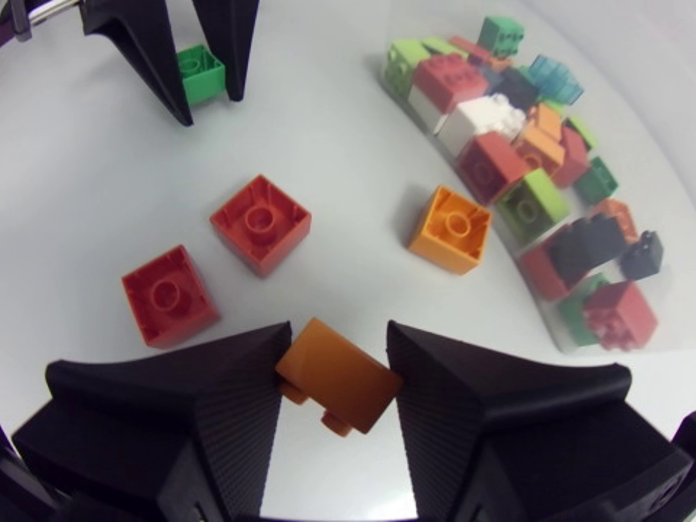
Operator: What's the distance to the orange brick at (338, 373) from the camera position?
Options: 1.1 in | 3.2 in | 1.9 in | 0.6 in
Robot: 3.2 in
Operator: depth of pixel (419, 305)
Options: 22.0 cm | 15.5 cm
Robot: 15.5 cm
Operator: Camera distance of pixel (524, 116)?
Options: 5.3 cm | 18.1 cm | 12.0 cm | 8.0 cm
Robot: 12.0 cm
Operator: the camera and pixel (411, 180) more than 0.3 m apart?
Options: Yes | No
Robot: No
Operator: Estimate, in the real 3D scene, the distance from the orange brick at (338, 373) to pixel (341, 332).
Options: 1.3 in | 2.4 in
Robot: 2.4 in
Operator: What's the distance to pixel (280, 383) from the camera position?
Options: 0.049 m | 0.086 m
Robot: 0.086 m
